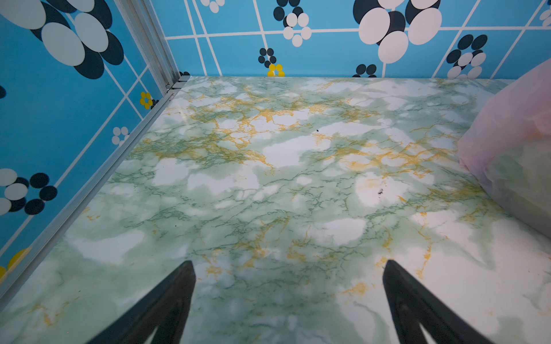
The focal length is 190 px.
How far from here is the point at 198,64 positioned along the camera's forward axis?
42.3 centimetres

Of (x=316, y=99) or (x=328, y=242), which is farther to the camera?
(x=316, y=99)

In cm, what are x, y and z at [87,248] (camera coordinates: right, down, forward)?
(-18.7, 7.8, 18.0)

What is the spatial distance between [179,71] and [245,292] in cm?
45.3

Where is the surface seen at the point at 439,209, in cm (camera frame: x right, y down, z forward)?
(15.5, 4.8, 19.7)

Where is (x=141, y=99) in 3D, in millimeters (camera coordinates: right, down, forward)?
(-287, -112, 377)

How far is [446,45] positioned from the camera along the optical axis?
37.5cm

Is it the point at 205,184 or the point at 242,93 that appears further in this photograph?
the point at 242,93

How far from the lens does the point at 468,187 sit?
0.215 metres

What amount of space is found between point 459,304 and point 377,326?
67 millimetres

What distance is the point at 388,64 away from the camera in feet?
1.323

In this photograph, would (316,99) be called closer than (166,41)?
Yes

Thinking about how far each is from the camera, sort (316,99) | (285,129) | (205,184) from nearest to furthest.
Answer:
(205,184) < (285,129) < (316,99)

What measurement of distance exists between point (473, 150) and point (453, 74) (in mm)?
282

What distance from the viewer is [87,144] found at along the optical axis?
11.23 inches

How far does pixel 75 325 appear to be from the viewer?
144mm

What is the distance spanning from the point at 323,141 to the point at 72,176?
353mm

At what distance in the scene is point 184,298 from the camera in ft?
0.281

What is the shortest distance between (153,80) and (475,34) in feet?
2.104

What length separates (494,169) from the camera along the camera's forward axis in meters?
0.198

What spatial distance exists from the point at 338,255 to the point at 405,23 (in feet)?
1.322

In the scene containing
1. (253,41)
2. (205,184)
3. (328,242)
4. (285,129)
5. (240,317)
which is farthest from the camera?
(253,41)

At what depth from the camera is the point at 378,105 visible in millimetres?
318
